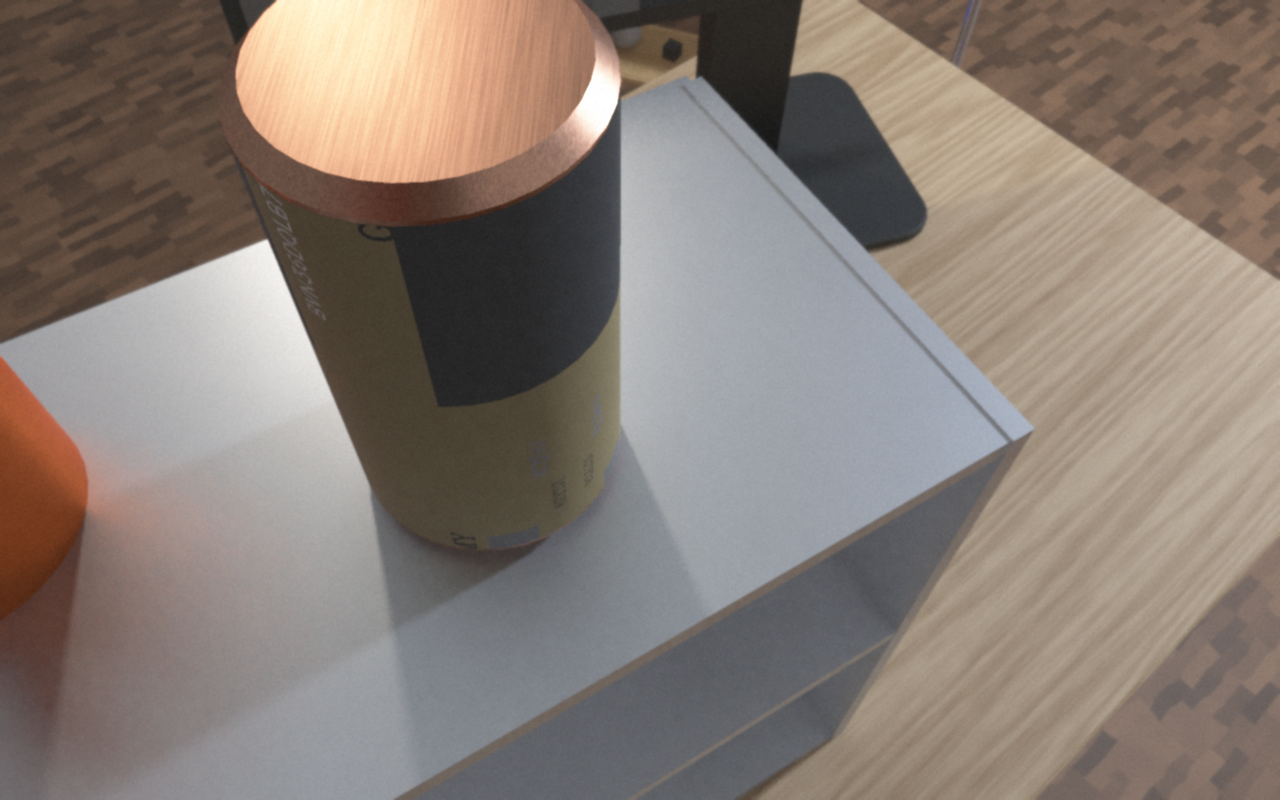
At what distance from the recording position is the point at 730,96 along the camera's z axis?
661mm

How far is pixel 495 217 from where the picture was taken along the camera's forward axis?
0.519 feet

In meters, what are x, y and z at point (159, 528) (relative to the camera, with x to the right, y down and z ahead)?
(-0.118, 0.032, 0.256)

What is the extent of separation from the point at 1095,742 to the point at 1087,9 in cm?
138.2

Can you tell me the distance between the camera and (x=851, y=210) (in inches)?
27.34

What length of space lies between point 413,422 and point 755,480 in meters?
0.099

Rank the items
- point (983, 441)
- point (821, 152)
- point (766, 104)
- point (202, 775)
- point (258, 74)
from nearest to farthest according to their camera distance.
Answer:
point (258, 74) → point (202, 775) → point (983, 441) → point (766, 104) → point (821, 152)

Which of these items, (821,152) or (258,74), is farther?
(821,152)

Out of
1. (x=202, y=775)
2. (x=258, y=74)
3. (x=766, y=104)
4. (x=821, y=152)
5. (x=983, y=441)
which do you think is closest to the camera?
(x=258, y=74)

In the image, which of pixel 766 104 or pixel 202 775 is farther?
pixel 766 104

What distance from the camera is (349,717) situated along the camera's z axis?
23.1 centimetres

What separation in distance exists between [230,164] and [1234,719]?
5.299 feet

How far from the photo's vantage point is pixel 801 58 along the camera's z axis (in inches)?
31.31

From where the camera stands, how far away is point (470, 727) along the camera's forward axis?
23.0 cm

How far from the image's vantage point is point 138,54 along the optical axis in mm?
1817

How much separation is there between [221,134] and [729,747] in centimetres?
153.9

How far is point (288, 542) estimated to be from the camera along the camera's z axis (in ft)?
0.834

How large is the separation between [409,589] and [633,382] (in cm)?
8.1

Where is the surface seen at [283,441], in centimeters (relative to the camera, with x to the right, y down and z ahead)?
(-9.3, 1.1, 27.0)

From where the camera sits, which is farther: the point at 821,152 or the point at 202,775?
the point at 821,152

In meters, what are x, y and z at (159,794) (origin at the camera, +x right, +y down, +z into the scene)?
(-0.103, 0.084, 0.221)

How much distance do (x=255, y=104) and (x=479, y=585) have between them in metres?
0.127

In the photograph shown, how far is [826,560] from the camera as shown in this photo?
40.5 centimetres
